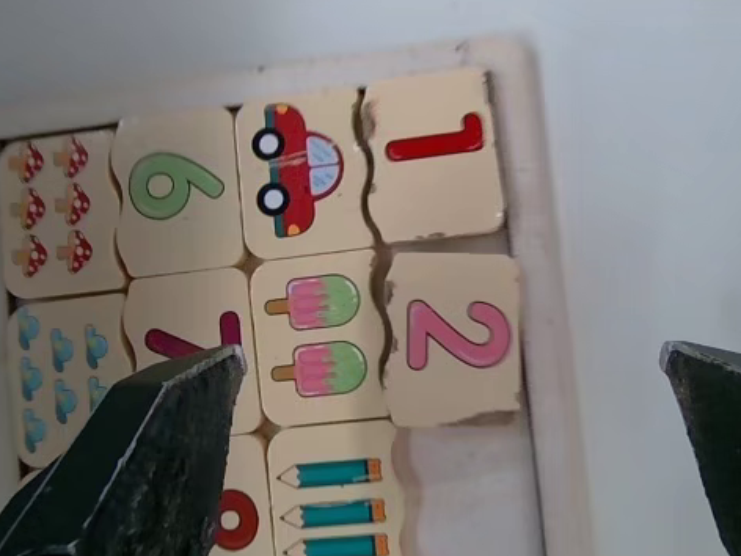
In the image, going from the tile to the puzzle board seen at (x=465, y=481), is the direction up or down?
down
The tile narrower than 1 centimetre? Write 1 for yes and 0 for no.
0
